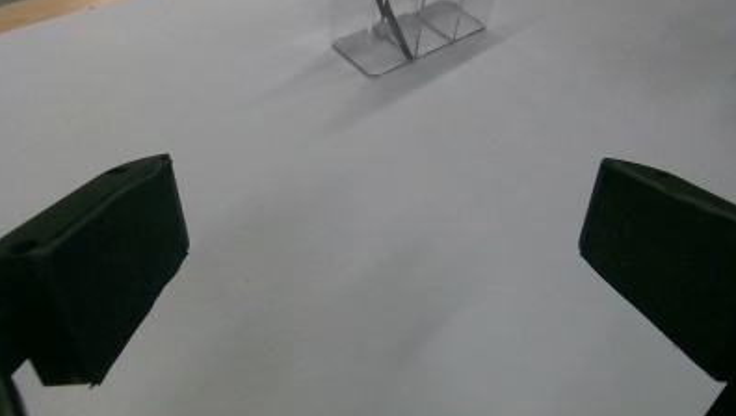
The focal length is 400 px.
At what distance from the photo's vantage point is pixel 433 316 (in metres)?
0.20

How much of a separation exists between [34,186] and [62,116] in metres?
0.06

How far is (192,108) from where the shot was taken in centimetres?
28.2

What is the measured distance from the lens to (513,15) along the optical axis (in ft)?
1.20

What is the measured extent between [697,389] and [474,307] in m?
0.10

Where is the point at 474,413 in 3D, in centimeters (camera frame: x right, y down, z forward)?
(4.6, 8.8, 17.3)

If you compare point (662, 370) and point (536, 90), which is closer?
point (662, 370)

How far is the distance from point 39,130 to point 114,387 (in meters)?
0.19

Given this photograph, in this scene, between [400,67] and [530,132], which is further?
[400,67]

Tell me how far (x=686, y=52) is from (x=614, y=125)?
127 mm

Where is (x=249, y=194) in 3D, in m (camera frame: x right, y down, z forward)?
(-0.070, -0.008, 0.239)

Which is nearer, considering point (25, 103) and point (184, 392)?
point (184, 392)

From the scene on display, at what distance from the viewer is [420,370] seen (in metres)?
0.18

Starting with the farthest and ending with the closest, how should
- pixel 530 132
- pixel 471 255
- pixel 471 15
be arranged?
pixel 471 15
pixel 530 132
pixel 471 255

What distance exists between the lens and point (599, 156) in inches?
10.41

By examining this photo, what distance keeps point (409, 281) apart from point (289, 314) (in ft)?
0.21

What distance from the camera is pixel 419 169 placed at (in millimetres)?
254

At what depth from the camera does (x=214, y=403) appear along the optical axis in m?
0.17

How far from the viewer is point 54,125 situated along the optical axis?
26.8 cm

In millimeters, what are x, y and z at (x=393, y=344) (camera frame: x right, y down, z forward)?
(12, 64, 189)

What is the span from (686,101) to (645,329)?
0.20 m

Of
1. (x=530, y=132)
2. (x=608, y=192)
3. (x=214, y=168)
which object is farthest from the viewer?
(x=530, y=132)

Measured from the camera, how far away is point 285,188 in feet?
0.79
